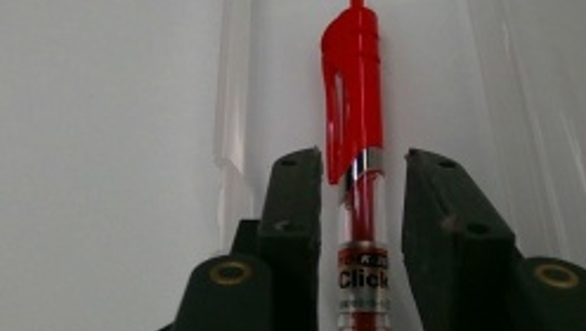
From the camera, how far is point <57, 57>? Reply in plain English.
16.8 centimeters, roughly.
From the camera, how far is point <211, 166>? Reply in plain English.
14.3 centimeters, roughly.
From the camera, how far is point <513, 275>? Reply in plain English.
6.8 centimeters, roughly.
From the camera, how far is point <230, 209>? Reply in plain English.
13.7 centimeters, roughly.
